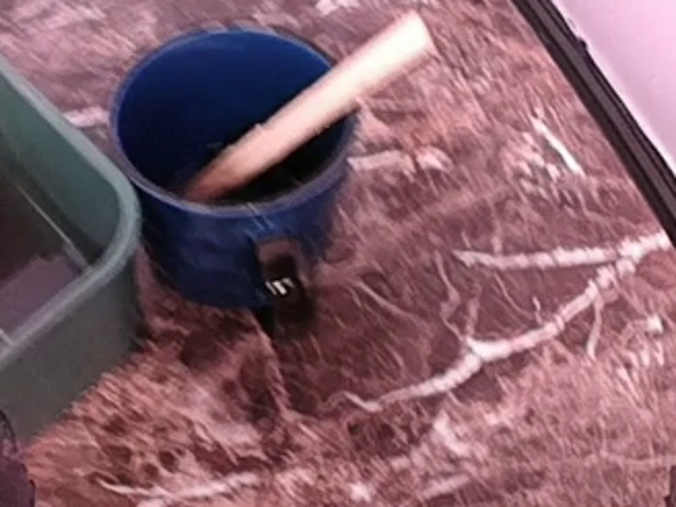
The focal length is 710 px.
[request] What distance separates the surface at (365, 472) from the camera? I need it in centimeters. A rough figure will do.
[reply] 27 centimeters.
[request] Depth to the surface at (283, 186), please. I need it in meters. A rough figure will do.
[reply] 0.28 meters.
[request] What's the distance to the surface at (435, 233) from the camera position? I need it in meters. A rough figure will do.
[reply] 0.33 meters.
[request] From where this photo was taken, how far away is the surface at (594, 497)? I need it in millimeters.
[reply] 270 millimeters.
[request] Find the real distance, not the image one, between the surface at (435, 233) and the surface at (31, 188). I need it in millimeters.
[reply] 190 millimeters.
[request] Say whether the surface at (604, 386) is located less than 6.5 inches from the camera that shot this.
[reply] No.
